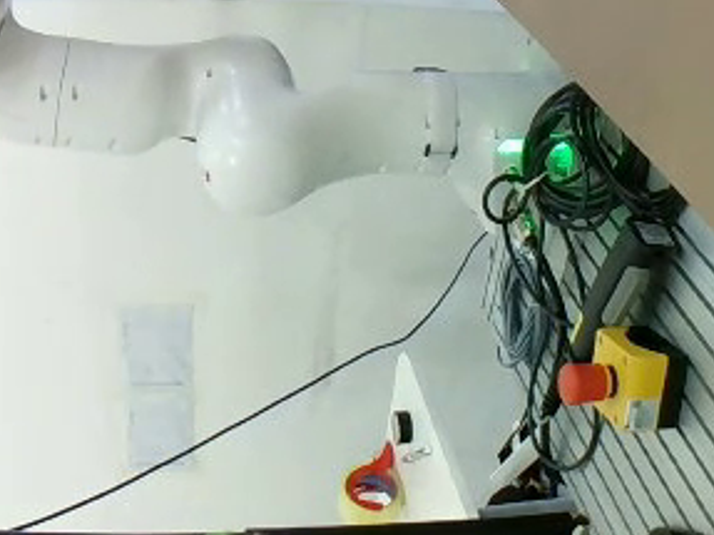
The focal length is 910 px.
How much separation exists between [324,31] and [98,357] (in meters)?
0.638

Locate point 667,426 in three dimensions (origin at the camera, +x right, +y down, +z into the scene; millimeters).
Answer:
(277, 143, 769)

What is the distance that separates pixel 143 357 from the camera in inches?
56.12

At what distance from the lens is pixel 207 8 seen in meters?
1.124

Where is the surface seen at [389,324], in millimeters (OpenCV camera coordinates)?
(50, 91, 1436)

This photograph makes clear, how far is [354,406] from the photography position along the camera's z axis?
1529 mm

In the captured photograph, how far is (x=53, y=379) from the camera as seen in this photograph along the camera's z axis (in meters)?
1.432

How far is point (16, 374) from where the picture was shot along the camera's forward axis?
1420mm

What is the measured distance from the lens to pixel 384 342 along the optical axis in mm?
1449

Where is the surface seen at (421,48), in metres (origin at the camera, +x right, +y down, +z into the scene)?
(0.080, -0.289, 1.170)

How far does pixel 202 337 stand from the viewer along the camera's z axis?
1.413m

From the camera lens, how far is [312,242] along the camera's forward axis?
1343mm

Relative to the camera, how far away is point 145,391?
1.460 m
